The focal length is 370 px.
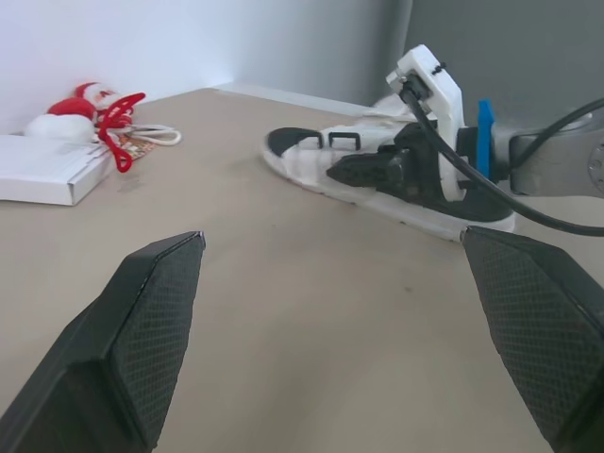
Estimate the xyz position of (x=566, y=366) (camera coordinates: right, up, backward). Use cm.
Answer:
(4.5, -2.4, -6.2)

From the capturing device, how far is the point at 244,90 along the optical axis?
2.523ft

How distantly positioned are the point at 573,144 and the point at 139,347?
0.862 feet

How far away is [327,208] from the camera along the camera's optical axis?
12.97 inches

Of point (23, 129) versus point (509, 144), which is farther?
point (23, 129)

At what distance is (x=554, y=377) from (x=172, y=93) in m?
0.691

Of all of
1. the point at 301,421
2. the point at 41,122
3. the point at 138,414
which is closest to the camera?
the point at 138,414

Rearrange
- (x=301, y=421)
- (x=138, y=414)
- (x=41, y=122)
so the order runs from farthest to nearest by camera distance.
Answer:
(x=41, y=122)
(x=301, y=421)
(x=138, y=414)

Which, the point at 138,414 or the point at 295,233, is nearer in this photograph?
the point at 138,414

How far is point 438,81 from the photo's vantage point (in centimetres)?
24.8

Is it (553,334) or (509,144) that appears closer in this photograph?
(553,334)

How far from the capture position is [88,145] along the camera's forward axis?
35.7cm

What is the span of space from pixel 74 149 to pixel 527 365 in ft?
1.297

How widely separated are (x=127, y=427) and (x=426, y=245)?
0.255m

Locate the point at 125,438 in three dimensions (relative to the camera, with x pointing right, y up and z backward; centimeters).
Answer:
(-3.0, -3.6, -6.2)

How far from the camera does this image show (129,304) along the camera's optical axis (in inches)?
2.44

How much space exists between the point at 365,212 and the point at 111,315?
0.916 feet

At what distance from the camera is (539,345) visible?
0.069m

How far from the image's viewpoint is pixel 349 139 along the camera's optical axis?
12.97 inches

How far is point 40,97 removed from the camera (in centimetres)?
46.0

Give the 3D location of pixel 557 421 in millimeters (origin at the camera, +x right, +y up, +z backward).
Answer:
(44, -34, -64)

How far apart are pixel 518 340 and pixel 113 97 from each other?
55.7 cm

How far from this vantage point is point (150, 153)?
42.3 centimetres
